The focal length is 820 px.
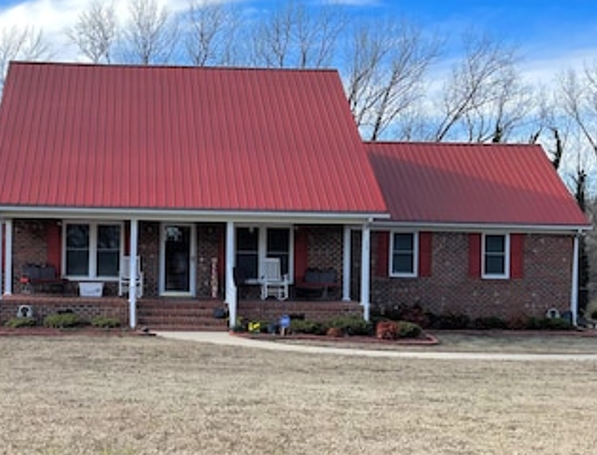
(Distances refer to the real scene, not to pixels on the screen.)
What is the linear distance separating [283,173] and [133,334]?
5.76 metres

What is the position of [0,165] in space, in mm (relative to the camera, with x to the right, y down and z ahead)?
(-7310, -1515, 19484)

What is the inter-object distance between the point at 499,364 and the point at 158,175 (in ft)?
30.3

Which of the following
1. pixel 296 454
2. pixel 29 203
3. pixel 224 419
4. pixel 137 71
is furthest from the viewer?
pixel 137 71

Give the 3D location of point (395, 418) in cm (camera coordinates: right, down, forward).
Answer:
(102, 204, 904)

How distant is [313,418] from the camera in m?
8.80

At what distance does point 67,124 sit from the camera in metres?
21.4

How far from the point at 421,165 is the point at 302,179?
6174mm

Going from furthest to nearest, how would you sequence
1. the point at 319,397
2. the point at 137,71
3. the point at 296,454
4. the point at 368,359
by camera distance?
the point at 137,71 → the point at 368,359 → the point at 319,397 → the point at 296,454

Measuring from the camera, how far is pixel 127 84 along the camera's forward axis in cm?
2326

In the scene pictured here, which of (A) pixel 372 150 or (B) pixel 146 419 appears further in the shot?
(A) pixel 372 150

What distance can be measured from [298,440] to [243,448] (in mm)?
637

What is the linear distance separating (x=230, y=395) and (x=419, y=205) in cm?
1453

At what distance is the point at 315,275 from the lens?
2077 centimetres

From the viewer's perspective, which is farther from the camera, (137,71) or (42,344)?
(137,71)

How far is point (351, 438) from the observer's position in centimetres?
777

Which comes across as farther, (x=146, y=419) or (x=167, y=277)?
(x=167, y=277)

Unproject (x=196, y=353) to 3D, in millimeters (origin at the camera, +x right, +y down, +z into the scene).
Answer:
(-1890, 2320, 15031)

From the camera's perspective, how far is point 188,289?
20980mm

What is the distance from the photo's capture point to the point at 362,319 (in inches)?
767

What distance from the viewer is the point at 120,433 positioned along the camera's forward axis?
7473 millimetres

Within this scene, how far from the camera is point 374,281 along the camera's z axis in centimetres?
2323

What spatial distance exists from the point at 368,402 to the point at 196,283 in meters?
11.4
